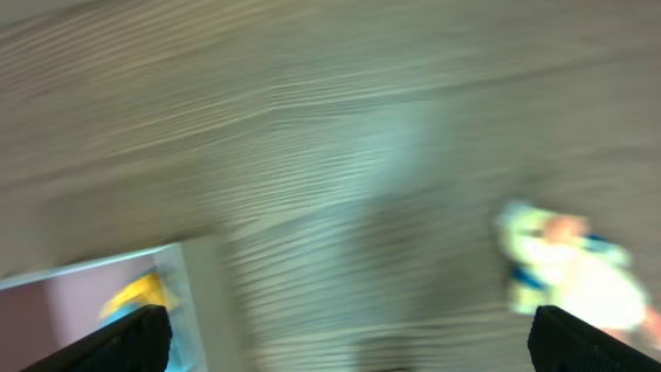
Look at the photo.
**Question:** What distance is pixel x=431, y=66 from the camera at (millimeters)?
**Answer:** 354

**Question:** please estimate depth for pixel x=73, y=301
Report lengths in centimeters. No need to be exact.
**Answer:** 40

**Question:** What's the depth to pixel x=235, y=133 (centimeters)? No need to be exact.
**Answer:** 38

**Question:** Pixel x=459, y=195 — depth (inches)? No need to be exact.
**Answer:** 14

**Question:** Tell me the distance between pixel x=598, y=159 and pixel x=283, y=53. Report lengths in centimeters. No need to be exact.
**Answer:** 31

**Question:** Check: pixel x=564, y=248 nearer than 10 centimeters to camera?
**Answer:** no

